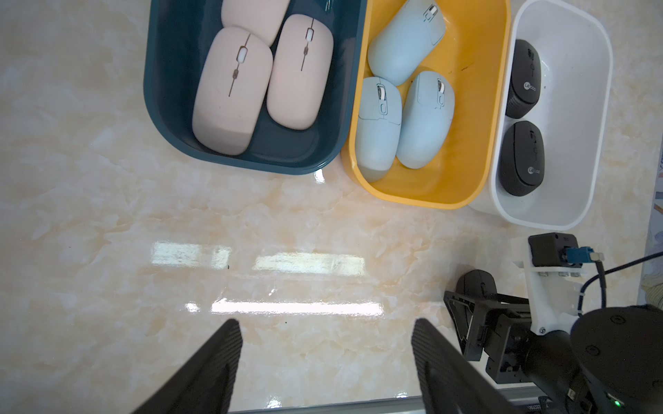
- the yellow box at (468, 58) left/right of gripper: right
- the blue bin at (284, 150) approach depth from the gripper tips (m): 0.20
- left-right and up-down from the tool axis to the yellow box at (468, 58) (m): right by 0.17, then up by 0.11
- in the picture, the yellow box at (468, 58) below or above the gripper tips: above
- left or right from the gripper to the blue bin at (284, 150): left
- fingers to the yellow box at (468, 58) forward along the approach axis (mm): 273
